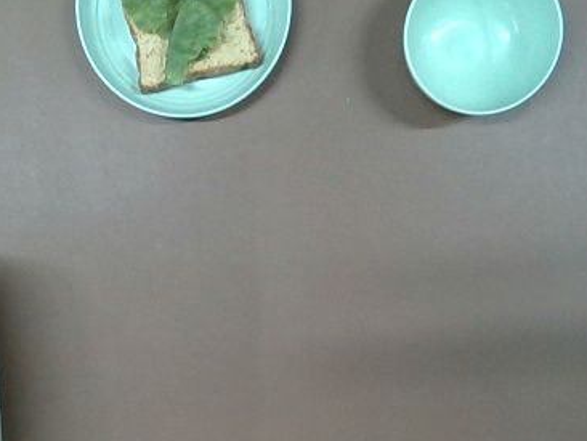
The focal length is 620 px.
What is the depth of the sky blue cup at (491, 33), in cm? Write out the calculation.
True span ≈ 13.1 cm
Edge pixels: (404, 33), (562, 33)
Apparent span = 562 - 404 = 158 px
Depth = focal length × true span / apparent span = 620 × 13.1 / 158 = 51.4 cm
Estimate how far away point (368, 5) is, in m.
0.58
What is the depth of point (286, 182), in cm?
60.7
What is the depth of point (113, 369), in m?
0.64
